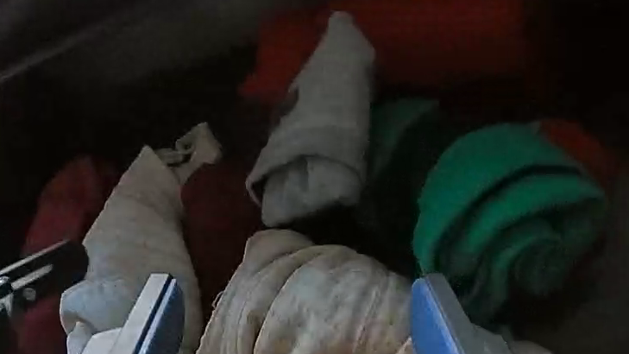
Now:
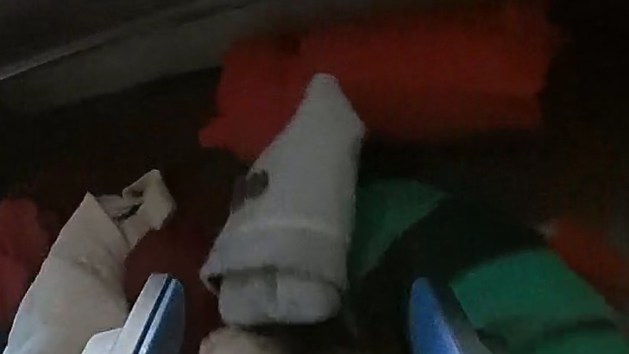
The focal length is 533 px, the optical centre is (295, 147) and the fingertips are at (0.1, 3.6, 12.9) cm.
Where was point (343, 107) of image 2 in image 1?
[358, 36]
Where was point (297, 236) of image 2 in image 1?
[324, 132]
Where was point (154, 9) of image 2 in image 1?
out of view
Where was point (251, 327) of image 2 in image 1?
[287, 224]
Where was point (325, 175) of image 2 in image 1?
[345, 85]
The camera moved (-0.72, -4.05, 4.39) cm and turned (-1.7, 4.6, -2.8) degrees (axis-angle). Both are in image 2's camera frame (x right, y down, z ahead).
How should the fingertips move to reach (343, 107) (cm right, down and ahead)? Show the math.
Same point in image 1: (358, 36)
Lens distortion: small
Corrected for the turn = (358, 36) rotated by (1.7, -4.6, 2.8) degrees = (321, 22)
Shift in y = 22 − 107 = -85 px
Pixels from centre = 22 − 147 = -125 px
Depth = (focal length × move down − pixels from centre × move ahead) / shift = (533 × (-4.05) − (-125) × 4.39) / (-85) = (-2158.65 − (-548.75)) / (-85) = -1609.9 / (-85) = 18.9 cm
Right of the camera = (x − centre x) × depth / focal length = (343 − 295) × 18.9 / 533 = 1.7 cm
Down from the camera = (y − centre y) × depth / focal length = (107 − 147) × 18.9 / 533 = -1.4 cm
Offset = (right, down, depth) − fingertips = (1.7, -1.4, 18.9) − (0.1, 3.6, 12.9) = (1.6, -5.0, 6.0) cm
Between the fingers? no
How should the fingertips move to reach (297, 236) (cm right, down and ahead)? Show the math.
Same point in image 1: (324, 132)
Lens distortion: small
Corrected for the turn = (324, 132) rotated by (1.7, -4.6, 2.8) degrees = (282, 117)
Shift in y = 117 − 236 = -119 px
Pixels from centre = 117 − 147 = -30 px
Depth = (focal length × move down − pixels from centre × move ahead) / shift = (533 × (-4.05) − (-30) × 4.39) / (-119) = (-2158.65 − (-131.7)) / (-119) = -2026.95 / (-119) = 17.0 cm
Right of the camera = (x − centre x) × depth / focal length = (297 − 295) × 17.0 / 533 = 0.1 cm
Down from the camera = (y − centre y) × depth / focal length = (236 − 147) × 17.0 / 533 = 2.8 cm
Offset = (right, down, depth) − fingertips = (0.1, 2.8, 17.0) − (0.1, 3.6, 12.9) = (0.0, -0.8, 4.1) cm
Between the fingers? no
